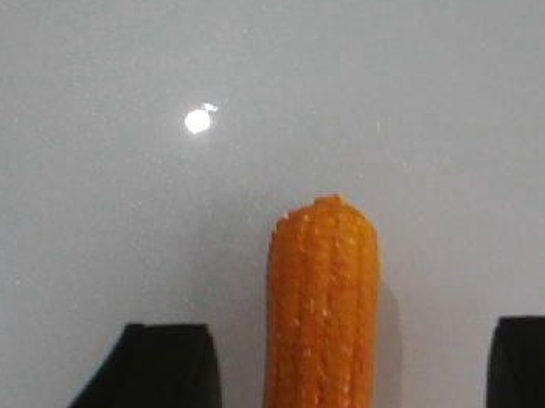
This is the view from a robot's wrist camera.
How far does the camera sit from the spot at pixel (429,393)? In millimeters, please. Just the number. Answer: 309
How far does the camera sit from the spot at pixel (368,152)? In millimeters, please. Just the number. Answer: 353
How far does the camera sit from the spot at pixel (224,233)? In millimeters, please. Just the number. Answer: 343
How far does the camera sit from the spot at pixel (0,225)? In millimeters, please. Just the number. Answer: 353
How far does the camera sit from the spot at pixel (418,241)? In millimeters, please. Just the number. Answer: 334
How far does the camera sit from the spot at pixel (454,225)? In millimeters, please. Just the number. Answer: 336
